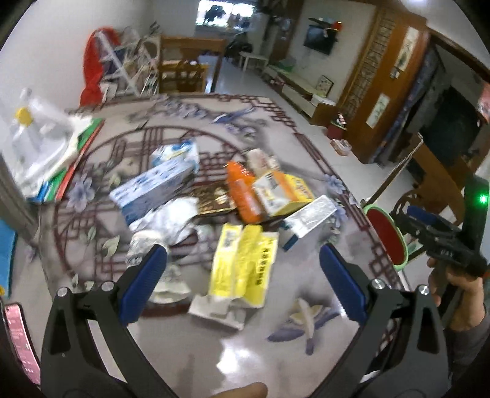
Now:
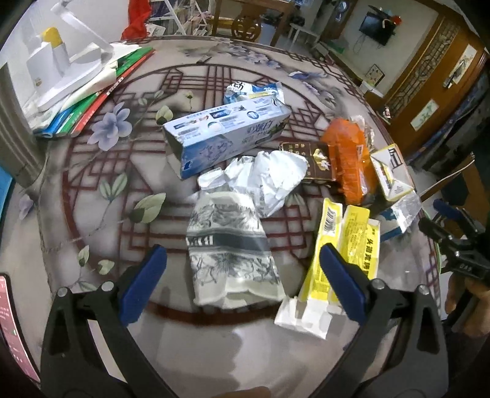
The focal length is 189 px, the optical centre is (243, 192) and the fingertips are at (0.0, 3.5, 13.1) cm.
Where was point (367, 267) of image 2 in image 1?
[261, 270]
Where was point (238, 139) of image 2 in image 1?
[157, 194]
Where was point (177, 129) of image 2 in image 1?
[116, 196]
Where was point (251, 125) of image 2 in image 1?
[162, 184]
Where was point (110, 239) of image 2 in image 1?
[90, 268]
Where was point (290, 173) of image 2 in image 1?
[185, 213]
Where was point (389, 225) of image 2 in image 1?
[287, 234]
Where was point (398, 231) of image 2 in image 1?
[296, 237]
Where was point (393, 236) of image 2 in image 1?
[296, 241]
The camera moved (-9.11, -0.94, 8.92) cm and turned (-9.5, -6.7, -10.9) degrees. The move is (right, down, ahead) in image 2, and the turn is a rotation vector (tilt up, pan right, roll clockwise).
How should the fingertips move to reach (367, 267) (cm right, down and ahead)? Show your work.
In image 1: (261, 270)
Lens distortion: too large to triangulate
Depth by eye ≈ 15.1 cm
Right of the camera ≈ 12.6 cm
Down from the camera ≈ 7.7 cm
Offset = (right, down, depth) - fingertips = (12.6, 7.7, 15.1) - (0.0, 3.5, 13.1) = (12.6, 4.2, 2.0) cm
Would closing now pinch that exact spot? no
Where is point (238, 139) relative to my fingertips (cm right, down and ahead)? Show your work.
In image 1: (157, 194)
Lens distortion: too large to triangulate
Depth by eye ≈ 19.2 cm
Right of the camera = (x - centre x) × depth / focal length = (238 - 243) × 19.2 / 189 = -0.5 cm
Down from the camera = (y - centre y) × depth / focal length = (139 - 192) × 19.2 / 189 = -5.4 cm
Offset = (right, down, depth) - fingertips = (-0.5, -5.4, 19.2) - (0.0, 3.5, 13.1) = (-0.5, -8.9, 6.1) cm
Would closing now pinch that exact spot? no
